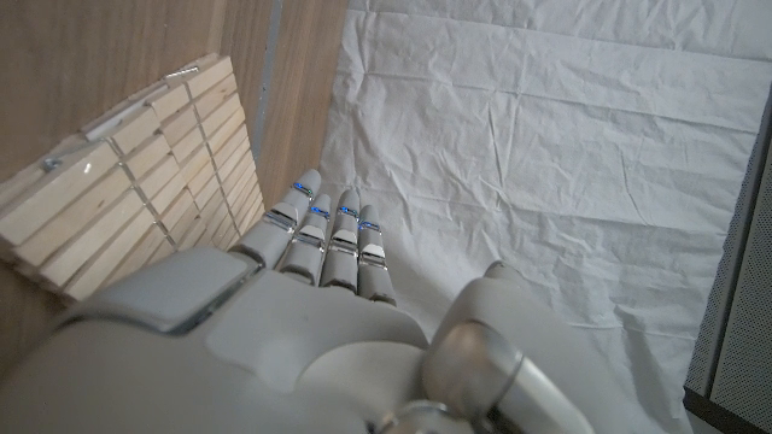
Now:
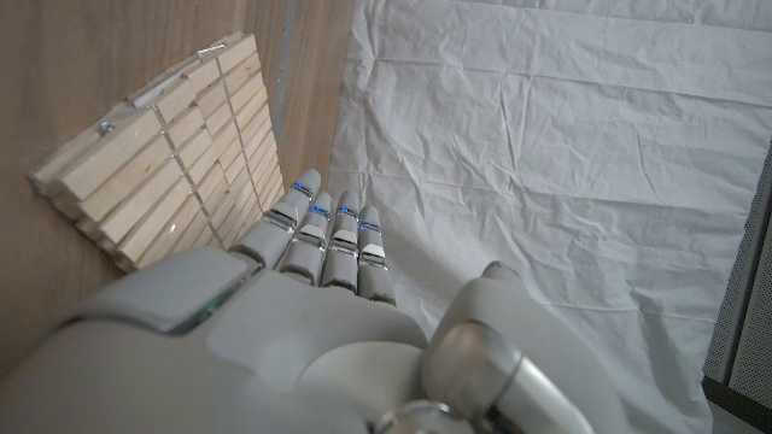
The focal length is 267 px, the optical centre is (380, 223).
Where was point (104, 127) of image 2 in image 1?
[49, 163]
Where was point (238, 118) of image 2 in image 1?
[210, 142]
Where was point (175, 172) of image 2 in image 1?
[135, 204]
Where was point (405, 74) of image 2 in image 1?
[395, 88]
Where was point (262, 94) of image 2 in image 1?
[239, 115]
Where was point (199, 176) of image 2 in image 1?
[164, 205]
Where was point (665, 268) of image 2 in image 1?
[647, 286]
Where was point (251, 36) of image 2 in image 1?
[227, 58]
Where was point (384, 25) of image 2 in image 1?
[374, 40]
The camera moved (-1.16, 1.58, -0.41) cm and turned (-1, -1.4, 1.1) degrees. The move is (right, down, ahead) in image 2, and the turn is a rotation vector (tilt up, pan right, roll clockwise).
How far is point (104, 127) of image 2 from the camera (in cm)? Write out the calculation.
Match in image 1: (49, 163)
Lens distortion: small
Without the rotation = (49, 163) rotated by (1, 1.4, -1.1) degrees = (63, 166)
Parallax in x = 63 - 104 = -41 px
Pixels from centre = 63 - 380 = -317 px
Depth = (focal length * move right - pixels from centre * move ahead) / parallax = (267 * (-1.16) - (-317) * (-0.41)) / (-41) = (-309.72 - 129.97) / (-41) = -439.69 / (-41) = 10.7 cm
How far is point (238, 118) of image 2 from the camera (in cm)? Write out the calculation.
Match in image 1: (210, 142)
Lens distortion: small, but non-square pixels can throw off triangulation
Depth by eye ≈ 18.6 cm
